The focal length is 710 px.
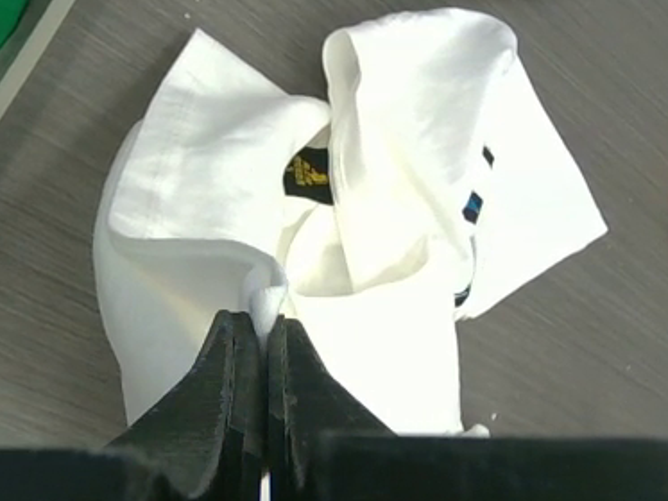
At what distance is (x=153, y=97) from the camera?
383 mm

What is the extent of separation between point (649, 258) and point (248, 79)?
0.438m

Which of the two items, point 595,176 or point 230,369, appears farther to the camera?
point 595,176

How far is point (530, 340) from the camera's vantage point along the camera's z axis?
57.1 centimetres

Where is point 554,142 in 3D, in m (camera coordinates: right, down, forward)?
(0.183, -0.091, 0.603)

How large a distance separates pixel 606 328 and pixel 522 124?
0.636ft

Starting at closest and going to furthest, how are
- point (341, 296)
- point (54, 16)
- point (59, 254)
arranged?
point (54, 16)
point (59, 254)
point (341, 296)

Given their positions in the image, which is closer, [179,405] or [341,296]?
[179,405]

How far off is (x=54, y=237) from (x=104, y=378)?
0.268ft

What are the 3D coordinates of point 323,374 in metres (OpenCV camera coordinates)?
(-0.002, 0.018, 0.105)

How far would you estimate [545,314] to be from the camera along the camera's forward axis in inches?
22.98

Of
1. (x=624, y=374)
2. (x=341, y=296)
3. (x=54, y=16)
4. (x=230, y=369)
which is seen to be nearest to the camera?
(x=230, y=369)

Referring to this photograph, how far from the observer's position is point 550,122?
0.610 metres

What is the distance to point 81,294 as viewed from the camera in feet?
1.225

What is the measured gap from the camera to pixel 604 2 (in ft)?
2.193

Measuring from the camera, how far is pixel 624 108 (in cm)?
67.2

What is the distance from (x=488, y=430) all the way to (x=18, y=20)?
420mm

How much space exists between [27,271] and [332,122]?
0.633 ft

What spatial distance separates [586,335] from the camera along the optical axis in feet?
2.003

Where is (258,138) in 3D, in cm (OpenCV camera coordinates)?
(-4.2, -6.3, 39.2)

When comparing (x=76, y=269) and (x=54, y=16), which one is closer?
(x=54, y=16)

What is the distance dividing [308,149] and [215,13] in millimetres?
107

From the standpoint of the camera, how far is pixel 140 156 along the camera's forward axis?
0.369m
